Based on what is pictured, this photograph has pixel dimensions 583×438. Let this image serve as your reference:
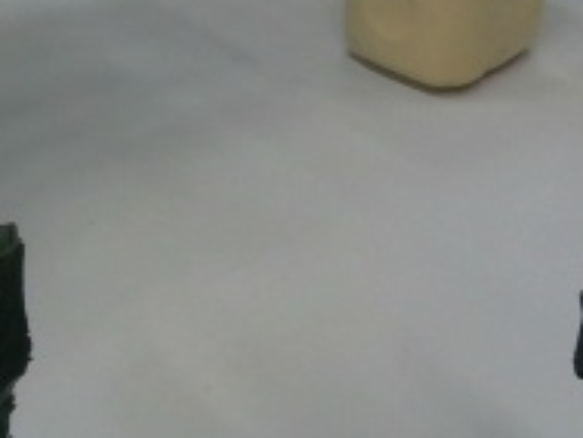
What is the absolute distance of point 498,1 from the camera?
31.7 centimetres

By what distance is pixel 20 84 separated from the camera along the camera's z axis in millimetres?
375

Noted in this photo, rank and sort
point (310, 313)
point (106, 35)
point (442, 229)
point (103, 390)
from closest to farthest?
point (103, 390), point (310, 313), point (442, 229), point (106, 35)

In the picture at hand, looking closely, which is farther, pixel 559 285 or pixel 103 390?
pixel 559 285

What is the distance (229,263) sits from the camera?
260 mm

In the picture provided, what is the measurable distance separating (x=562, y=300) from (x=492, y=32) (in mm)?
144

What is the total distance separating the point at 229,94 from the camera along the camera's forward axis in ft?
1.165

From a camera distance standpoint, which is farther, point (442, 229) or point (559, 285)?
point (442, 229)

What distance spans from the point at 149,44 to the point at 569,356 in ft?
0.960

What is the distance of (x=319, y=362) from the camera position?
8.82 inches

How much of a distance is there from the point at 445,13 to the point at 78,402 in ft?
0.748

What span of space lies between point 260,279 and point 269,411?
0.057m

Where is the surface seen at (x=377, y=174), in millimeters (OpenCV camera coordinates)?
(37, -19, 298)

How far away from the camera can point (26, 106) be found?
35.7 centimetres

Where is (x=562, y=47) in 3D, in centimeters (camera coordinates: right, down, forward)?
(14.4, -9.2, 37.3)

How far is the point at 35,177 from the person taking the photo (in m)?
0.307

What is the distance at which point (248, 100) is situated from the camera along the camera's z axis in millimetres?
349

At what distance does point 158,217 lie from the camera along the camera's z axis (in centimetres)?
28.2

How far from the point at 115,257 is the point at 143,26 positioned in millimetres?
212

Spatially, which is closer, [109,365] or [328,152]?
[109,365]

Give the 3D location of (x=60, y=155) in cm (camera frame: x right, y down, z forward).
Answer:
(-11.4, -3.1, 32.0)

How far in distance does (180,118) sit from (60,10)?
0.579ft

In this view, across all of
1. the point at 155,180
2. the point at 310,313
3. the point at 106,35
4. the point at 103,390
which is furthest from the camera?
the point at 106,35
